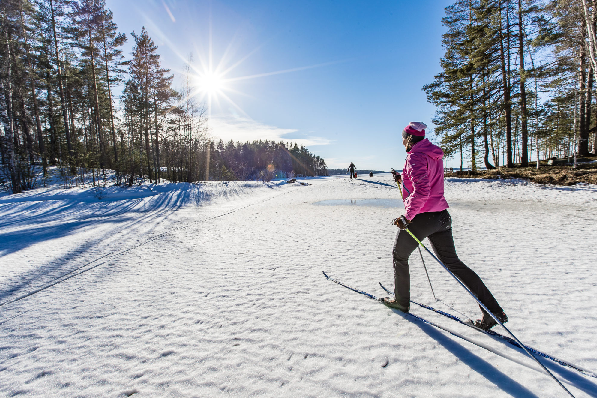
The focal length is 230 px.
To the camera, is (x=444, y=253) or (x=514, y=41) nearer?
(x=444, y=253)

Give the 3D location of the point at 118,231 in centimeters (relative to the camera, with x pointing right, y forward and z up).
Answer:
(-576, 728, -105)

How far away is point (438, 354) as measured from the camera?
2157 mm

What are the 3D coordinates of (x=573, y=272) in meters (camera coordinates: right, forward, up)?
(4.49, 3.73, -1.20)

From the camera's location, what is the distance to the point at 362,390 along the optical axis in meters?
1.77

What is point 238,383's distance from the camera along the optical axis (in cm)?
186

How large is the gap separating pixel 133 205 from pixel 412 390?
14.6 meters

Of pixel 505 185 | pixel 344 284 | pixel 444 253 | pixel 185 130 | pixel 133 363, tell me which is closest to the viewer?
pixel 133 363

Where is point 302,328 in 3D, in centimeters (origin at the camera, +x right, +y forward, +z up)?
(4, 254, -145)

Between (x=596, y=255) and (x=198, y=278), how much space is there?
746 cm

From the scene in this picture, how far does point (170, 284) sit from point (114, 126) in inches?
1053

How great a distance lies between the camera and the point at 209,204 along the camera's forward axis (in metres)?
15.1

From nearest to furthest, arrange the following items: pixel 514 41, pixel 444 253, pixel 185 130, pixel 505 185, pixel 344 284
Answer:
pixel 444 253
pixel 344 284
pixel 505 185
pixel 514 41
pixel 185 130

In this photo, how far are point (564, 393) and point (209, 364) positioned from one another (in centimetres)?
283

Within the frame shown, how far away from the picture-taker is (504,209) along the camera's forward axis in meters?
9.43

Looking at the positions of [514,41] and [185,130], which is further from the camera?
[185,130]

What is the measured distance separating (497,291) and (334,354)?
2727 mm

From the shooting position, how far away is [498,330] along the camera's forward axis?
2485 mm

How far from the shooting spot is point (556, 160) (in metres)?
19.6

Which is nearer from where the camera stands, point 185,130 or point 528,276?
point 528,276

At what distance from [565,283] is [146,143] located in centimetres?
2612

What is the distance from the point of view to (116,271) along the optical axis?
4243 mm

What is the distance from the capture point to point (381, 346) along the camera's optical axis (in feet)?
7.43
